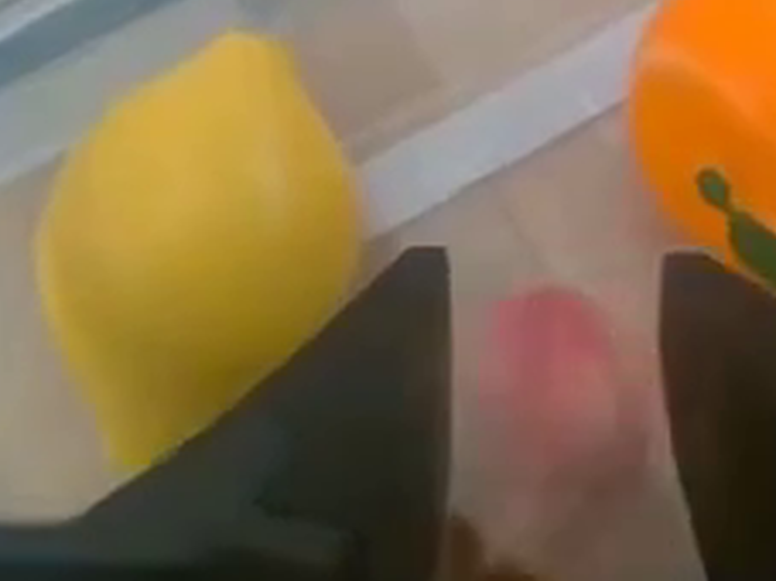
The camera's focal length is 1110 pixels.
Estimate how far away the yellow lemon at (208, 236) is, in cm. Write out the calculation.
True span ≈ 4.3 cm
Endpoints: (57, 330), (342, 154)
Apparent span = √((342 − 57)² + (330 − 154)²) = 335 px
Distance from the camera = focal length × true span ÷ apparent span = 1110 × 4.3 ÷ 335 = 14.2 cm
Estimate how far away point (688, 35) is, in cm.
14.6
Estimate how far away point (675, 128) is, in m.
0.15
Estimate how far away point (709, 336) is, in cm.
9.0
